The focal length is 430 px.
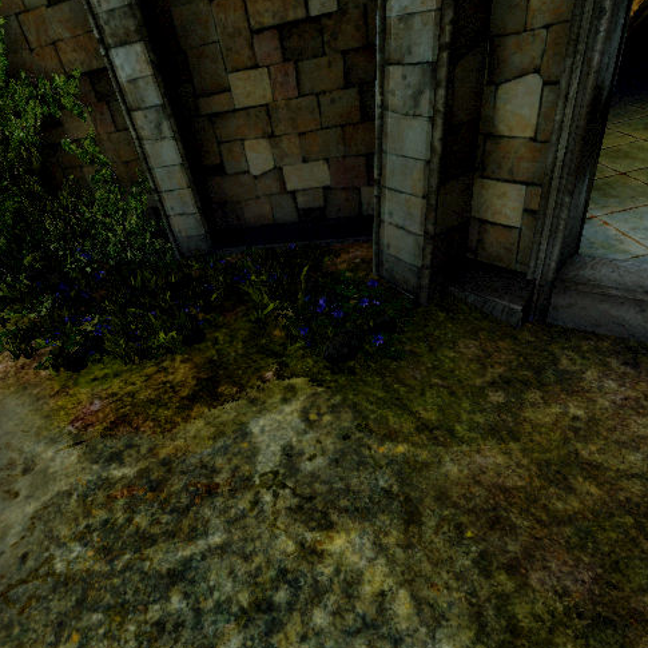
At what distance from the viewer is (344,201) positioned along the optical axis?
22.1 feet

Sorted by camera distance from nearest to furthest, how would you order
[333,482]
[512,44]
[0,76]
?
[333,482] → [512,44] → [0,76]

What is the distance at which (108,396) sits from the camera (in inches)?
184

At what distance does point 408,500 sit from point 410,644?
946mm

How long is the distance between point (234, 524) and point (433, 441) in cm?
180

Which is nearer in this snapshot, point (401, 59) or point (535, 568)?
point (535, 568)

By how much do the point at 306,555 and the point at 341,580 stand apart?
0.29 metres

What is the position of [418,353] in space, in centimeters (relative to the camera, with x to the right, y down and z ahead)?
(98, 32, 457)

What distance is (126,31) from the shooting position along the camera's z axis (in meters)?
5.52

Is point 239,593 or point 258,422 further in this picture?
point 258,422

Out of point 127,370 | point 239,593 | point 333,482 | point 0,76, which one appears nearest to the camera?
point 239,593

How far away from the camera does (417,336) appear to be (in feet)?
15.7

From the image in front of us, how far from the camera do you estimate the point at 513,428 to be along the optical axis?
3839 mm

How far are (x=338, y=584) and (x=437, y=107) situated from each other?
13.2 feet

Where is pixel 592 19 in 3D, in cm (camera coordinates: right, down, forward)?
(206, -235, 352)

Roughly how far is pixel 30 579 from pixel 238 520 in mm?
1666

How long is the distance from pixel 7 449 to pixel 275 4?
243 inches

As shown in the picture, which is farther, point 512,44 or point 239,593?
point 512,44

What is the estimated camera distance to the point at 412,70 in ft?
13.7

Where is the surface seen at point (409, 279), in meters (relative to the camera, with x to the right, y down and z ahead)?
(1.01, -0.52, 5.24)

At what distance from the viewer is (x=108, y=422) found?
14.2 ft

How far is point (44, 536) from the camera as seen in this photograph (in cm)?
338

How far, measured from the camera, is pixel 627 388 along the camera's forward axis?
4.11m
